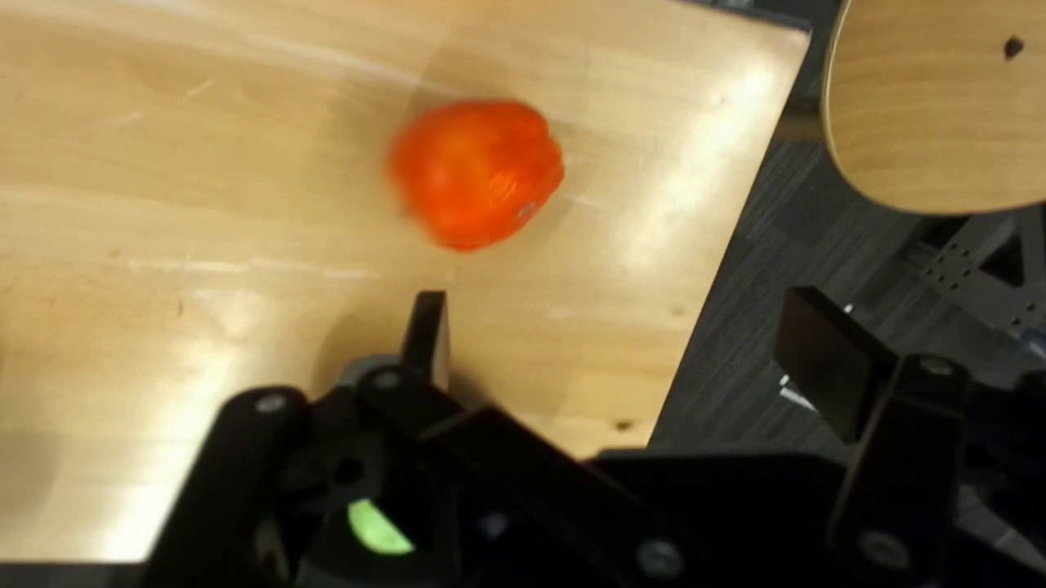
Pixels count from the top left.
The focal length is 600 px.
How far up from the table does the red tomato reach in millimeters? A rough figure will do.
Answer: 59 mm.
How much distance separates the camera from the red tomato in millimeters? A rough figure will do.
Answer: 287 mm.
